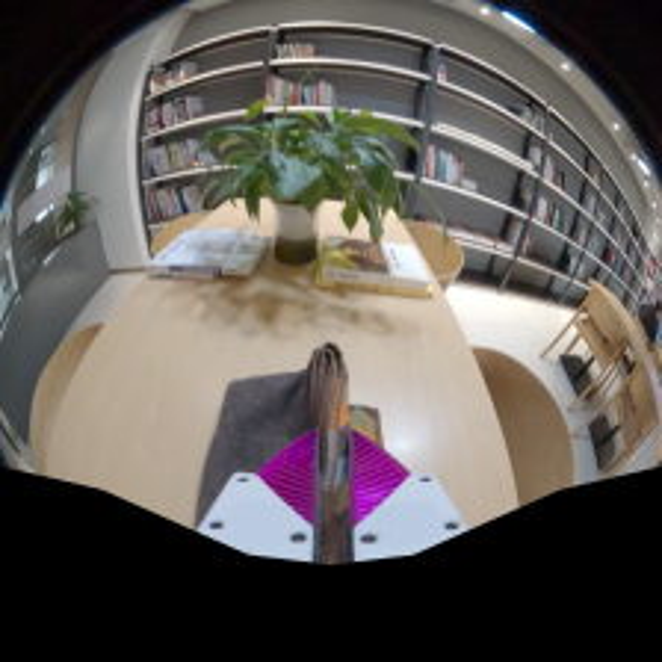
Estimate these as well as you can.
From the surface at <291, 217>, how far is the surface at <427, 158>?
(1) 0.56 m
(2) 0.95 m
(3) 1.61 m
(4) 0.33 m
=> (3) 1.61 m
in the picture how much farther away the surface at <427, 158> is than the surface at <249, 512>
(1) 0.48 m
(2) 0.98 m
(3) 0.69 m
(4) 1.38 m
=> (4) 1.38 m
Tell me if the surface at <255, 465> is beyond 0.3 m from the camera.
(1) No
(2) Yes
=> (1) No
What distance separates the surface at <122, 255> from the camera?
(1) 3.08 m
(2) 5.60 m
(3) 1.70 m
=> (3) 1.70 m
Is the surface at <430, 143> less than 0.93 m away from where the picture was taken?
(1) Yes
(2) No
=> (2) No
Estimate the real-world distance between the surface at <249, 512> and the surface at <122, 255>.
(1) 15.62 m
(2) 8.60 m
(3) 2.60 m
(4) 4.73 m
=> (3) 2.60 m
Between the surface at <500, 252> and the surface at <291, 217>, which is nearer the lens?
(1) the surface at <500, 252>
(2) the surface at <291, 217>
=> (2) the surface at <291, 217>
